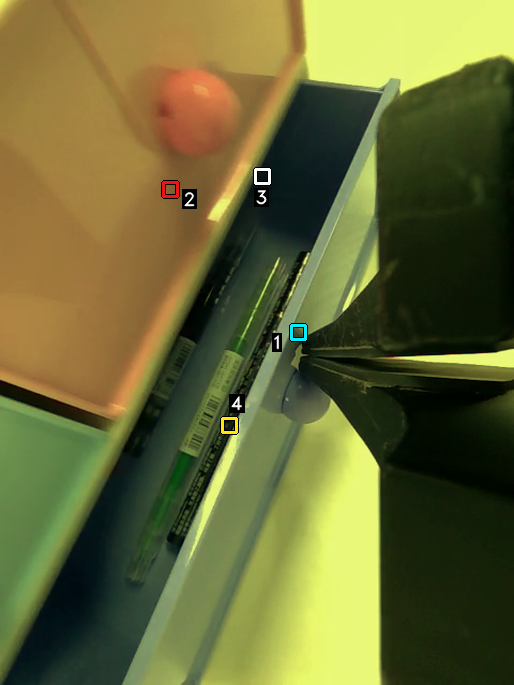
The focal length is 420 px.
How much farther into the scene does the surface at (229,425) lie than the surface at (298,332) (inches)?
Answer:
2.0 inches.
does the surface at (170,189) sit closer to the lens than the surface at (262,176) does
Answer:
Yes.
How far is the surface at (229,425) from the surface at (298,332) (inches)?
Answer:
2.7 inches.
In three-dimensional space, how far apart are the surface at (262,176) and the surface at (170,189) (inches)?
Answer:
4.9 inches.
